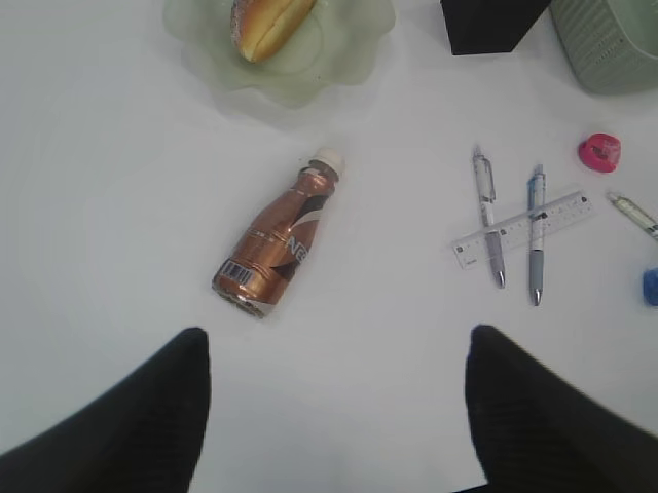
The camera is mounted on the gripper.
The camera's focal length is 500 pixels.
the coffee seen at 279,239 side relative to gripper (left/right) - left
remaining stroke from the fingertips to the coffee seen at 279,239 - 290 mm
